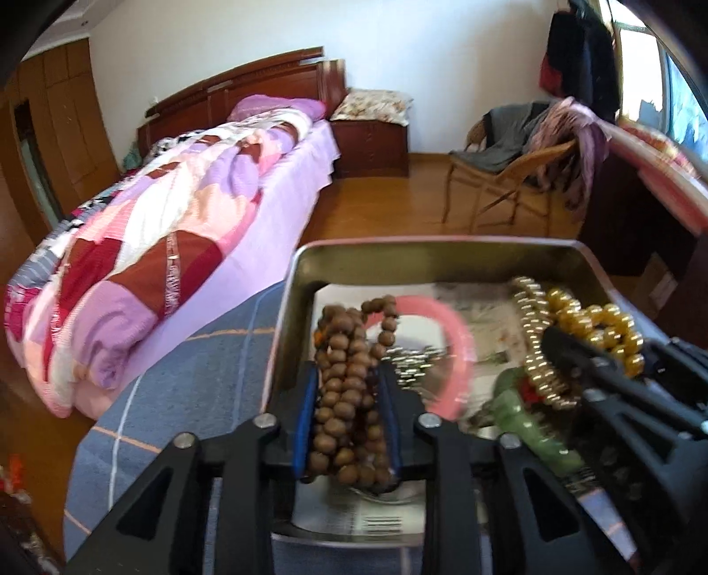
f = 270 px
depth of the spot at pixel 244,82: 1.457 metres.
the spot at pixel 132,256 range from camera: 0.478 metres.
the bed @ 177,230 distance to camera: 0.447 metres.
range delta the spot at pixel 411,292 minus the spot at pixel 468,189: -1.383 metres.
